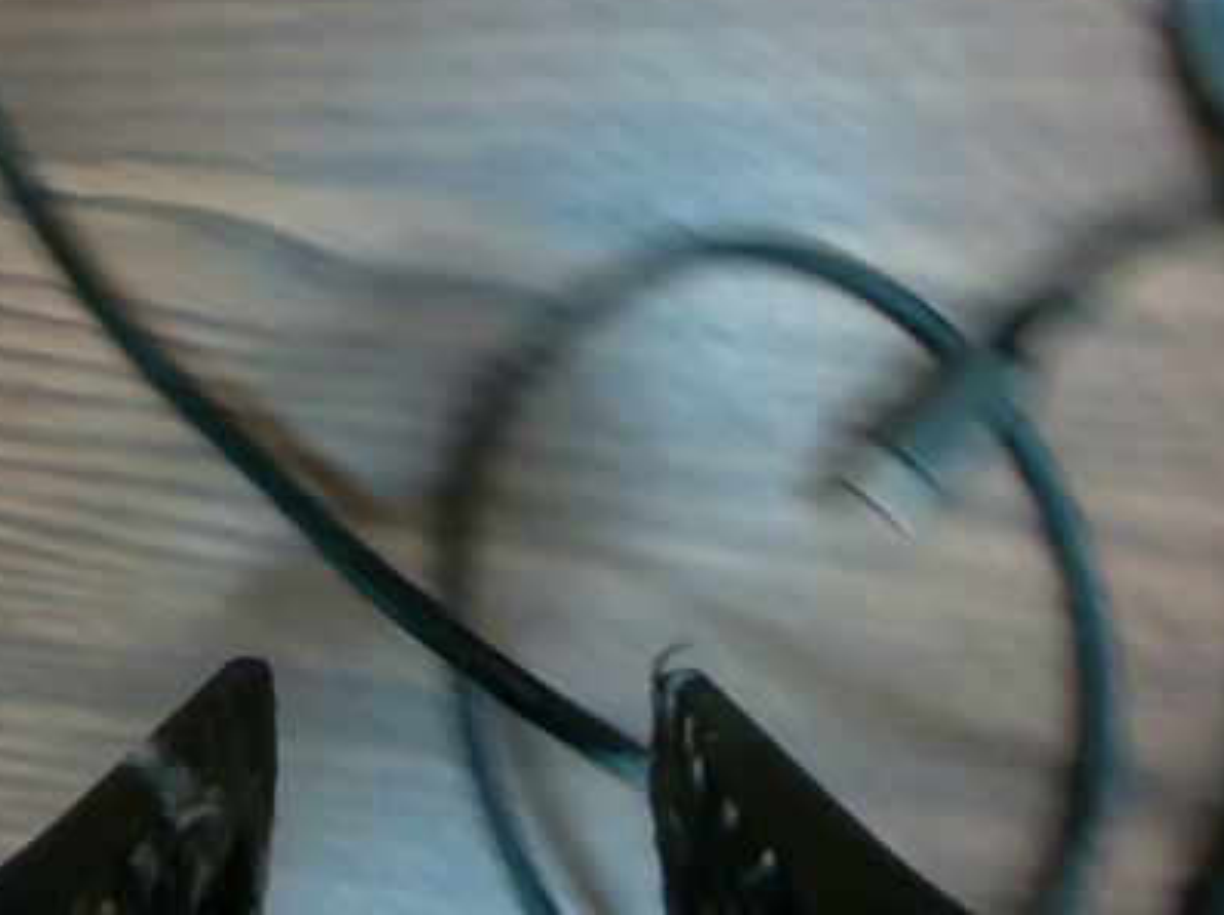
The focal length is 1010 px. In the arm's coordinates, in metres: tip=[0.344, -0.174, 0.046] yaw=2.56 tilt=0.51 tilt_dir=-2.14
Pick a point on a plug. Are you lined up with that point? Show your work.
Plug: at (935, 439)
Spot straight below the gripper: (469, 611)
Error right in the image: about 0.068 m
Error up in the image: about 0.026 m
Image right, in the arm's axes = (cos(yaw), sin(yaw)) = (cos(2.56), sin(2.56)) = (-0.836, 0.549)
Image up, in the arm's axes = (-sin(yaw), cos(yaw)) = (-0.549, -0.836)
Move = error right * image right + error up * image up = 0.068 * (-0.836, 0.549) + 0.026 * (-0.549, -0.836) = (-0.071, 0.016) m
Target = tip + move = (0.344, -0.174) + (-0.071, 0.016) = (0.273, -0.158) m
Length of the move = sqrt((-0.071)^2 + 0.016^2) = 0.073 m
Lined up (within 0.02 m)? 0.073 >= 0.02, so no
